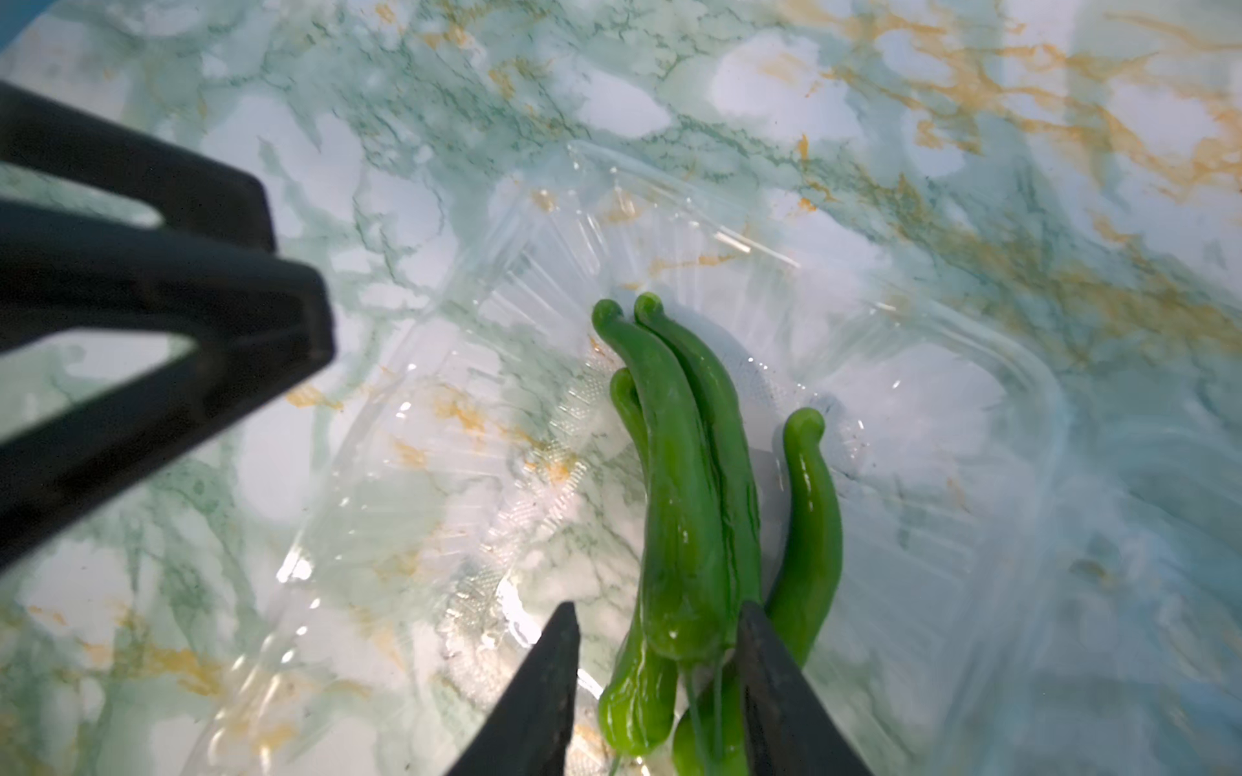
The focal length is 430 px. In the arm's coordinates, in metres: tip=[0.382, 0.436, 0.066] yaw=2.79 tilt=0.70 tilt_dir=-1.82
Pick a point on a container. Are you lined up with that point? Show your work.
Container: pixel (476, 521)
Where the gripper would land, going straight down: (651, 611)
Error right in the picture: about -0.066 m
Error up in the picture: about 0.016 m
Picture right, in the arm's axes = (cos(yaw), sin(yaw)) = (cos(2.79), sin(2.79)) = (-0.939, 0.344)
Picture up, in the arm's axes = (-sin(yaw), cos(yaw)) = (-0.344, -0.939)
Move = error right * picture right + error up * picture up = -0.066 * (-0.939, 0.344) + 0.016 * (-0.344, -0.939) = (0.056, -0.038) m
New position = tip + move = (0.382, 0.436) + (0.056, -0.038) = (0.438, 0.398) m
Length of the move = sqrt(0.056^2 + (-0.038)^2) = 0.068 m
Lined up (within 0.02 m)? 0.068 >= 0.02, so no
